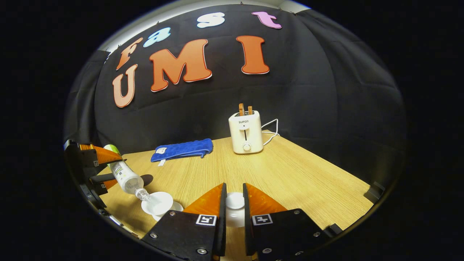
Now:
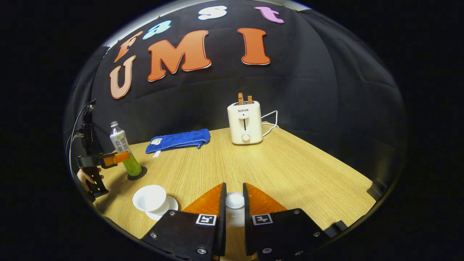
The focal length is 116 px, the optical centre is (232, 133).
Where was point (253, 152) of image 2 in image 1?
[254, 161]
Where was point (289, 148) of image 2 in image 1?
[289, 156]
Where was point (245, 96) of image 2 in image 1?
[246, 106]
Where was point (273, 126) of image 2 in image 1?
[273, 134]
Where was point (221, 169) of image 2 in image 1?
[223, 177]
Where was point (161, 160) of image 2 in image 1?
[166, 168]
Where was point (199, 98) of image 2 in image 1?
[202, 108]
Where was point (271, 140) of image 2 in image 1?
[271, 149]
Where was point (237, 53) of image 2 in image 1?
[236, 62]
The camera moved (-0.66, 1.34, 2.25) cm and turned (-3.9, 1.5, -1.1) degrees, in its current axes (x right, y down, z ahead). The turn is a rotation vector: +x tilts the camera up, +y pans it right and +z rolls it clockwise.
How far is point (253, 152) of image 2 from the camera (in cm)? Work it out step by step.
In image 1: (254, 161)
Lens distortion: too large to triangulate
Depth: about 39.1 cm
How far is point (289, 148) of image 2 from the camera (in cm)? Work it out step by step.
In image 1: (289, 156)
Lens distortion: too large to triangulate
Depth: about 36.8 cm
